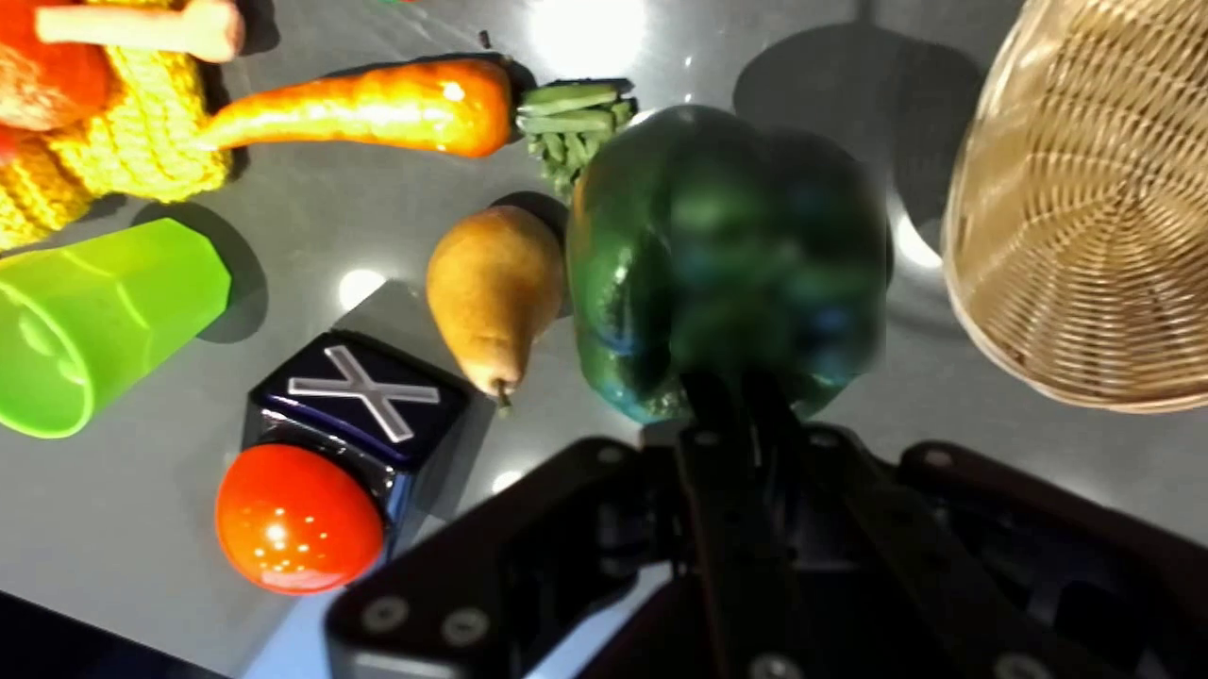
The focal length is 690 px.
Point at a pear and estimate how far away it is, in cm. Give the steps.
Pixel: (496, 274)
Endpoints: (429, 264), (548, 326)
Span in the image = sqrt((548 - 429)**2 + (326 - 264)**2) = 134 px
Real span ~ 5.9 cm
Depth = focal length * real span / span in the image = 690 * 5.9 / 134 = 30.4 cm
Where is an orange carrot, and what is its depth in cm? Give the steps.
Pixel: (434, 105)
Endpoints: (239, 100), (511, 109)
Span in the image = sqrt((511 - 239)**2 + (109 - 100)**2) = 272 px
Real span ~ 11.5 cm
Depth = focal length * real span / span in the image = 690 * 11.5 / 272 = 29.2 cm
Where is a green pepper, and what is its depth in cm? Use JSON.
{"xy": [728, 232], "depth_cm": 14.7}
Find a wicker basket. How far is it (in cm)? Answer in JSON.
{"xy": [1076, 220], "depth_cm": 28.6}
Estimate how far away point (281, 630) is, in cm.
58.3
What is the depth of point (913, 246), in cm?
31.3
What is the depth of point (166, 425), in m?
0.485
